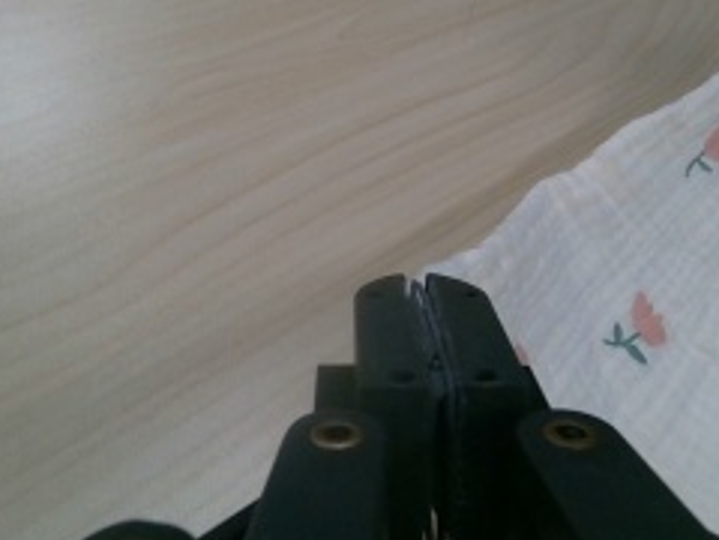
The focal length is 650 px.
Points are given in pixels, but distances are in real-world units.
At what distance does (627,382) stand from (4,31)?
24.0cm

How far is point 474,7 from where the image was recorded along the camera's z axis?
0.329 metres

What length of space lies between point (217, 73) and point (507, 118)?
11.9cm

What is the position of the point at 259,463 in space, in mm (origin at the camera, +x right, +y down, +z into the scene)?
(-24, 47, 155)

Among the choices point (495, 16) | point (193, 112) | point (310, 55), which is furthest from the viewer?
point (495, 16)

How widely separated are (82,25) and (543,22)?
222 mm

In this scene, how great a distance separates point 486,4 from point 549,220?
0.594 feet

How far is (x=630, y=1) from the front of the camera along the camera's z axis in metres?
0.382

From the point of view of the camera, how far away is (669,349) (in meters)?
0.202

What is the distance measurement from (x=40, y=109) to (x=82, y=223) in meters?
0.051

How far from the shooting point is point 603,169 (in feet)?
0.704

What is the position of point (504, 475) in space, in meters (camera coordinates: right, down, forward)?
(0.018, 0.025, 0.078)

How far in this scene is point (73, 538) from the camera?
0.134 metres

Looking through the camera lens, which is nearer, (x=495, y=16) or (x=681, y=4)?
(x=495, y=16)

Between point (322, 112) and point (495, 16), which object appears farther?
point (495, 16)

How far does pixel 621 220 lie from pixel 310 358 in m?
0.113

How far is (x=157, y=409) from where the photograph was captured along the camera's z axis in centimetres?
15.7

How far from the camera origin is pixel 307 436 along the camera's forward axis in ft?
0.237

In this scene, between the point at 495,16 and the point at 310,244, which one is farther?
the point at 495,16

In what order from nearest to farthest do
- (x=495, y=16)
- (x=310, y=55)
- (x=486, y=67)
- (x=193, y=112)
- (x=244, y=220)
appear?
(x=244, y=220) < (x=193, y=112) < (x=310, y=55) < (x=486, y=67) < (x=495, y=16)

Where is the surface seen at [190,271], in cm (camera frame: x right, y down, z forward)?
(-4.8, 0.1, 18.5)

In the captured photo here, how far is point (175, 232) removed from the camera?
19.2cm

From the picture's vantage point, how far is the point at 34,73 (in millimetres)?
220
